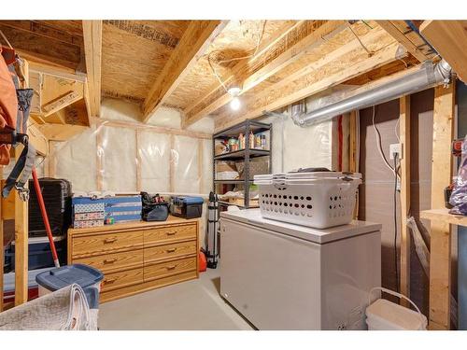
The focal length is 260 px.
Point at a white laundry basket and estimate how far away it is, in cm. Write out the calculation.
Pixel: (308, 197)
Edge pixels: (260, 196), (355, 198)
Size in the image = √((355 − 260)² + (198 − 196)²) = 95 px
Actual size ≈ 54.4 cm
Distance = focal length × actual size ÷ size in the image = 260 × 54.4 ÷ 95 = 148.9 cm
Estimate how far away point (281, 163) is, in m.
2.727
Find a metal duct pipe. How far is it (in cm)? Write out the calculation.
Pixel: (381, 93)
Edge pixels: (295, 123), (450, 69)
Size in the image = √((450 − 295)² + (123 − 69)²) = 164 px
Actual size ≈ 104.9 cm
Distance = focal length × actual size ÷ size in the image = 260 × 104.9 ÷ 164 = 166.3 cm
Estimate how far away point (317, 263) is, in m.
1.315
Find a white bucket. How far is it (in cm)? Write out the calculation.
Pixel: (393, 315)
Edge pixels: (366, 309), (427, 322)
Size in the image = √((427 − 366)² + (322 − 309)²) = 62 px
Actual size ≈ 33.5 cm
Distance = focal length × actual size ÷ size in the image = 260 × 33.5 ÷ 62 = 140.5 cm
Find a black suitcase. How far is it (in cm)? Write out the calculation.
Pixel: (52, 206)
Edge pixels: (45, 235), (56, 178)
Size in the image = √((56 − 45)² + (235 − 178)²) = 58 px
Actual size ≈ 47.1 cm
Distance = focal length × actual size ÷ size in the image = 260 × 47.1 ÷ 58 = 211.1 cm
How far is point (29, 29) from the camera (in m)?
1.548
